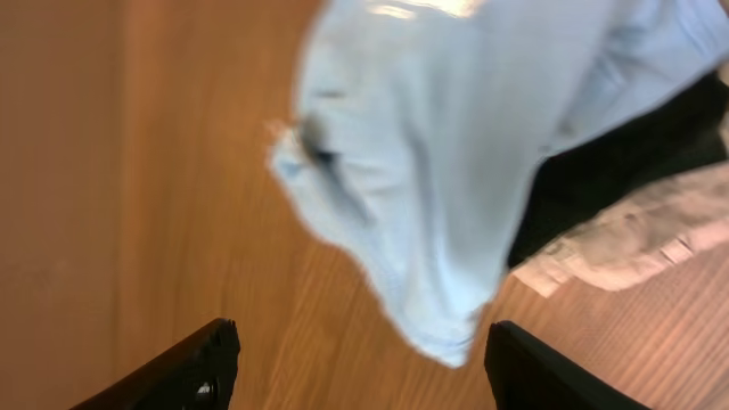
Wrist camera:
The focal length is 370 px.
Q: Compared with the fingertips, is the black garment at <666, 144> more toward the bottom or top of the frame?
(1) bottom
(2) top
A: (2) top
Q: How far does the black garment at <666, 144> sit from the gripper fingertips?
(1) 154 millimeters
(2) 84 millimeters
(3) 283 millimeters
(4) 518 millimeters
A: (3) 283 millimeters
